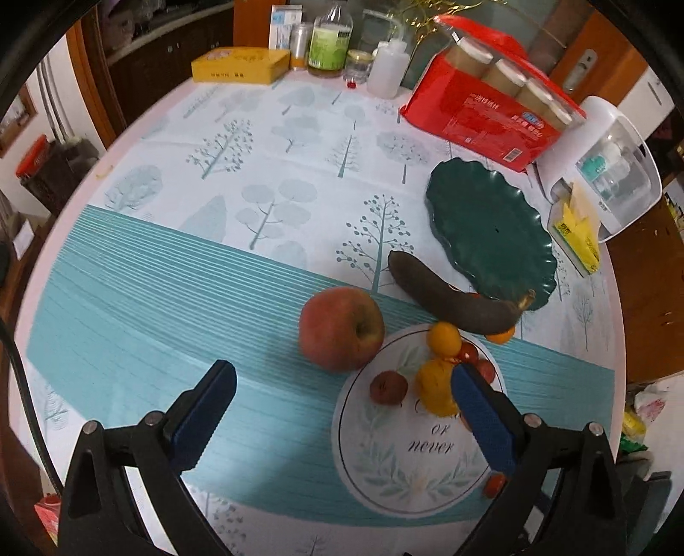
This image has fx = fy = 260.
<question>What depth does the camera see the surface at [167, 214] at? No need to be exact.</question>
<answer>24 cm</answer>
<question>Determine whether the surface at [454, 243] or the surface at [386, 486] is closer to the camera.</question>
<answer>the surface at [386, 486]</answer>
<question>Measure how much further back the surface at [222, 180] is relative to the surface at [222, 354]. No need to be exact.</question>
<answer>6 cm</answer>
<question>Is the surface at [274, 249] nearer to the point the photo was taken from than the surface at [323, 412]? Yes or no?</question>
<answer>no</answer>
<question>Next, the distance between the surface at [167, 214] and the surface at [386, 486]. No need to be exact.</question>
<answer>36 cm</answer>
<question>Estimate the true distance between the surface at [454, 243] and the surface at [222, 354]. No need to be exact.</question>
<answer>28 cm</answer>
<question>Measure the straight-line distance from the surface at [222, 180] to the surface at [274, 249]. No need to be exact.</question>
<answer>12 cm</answer>
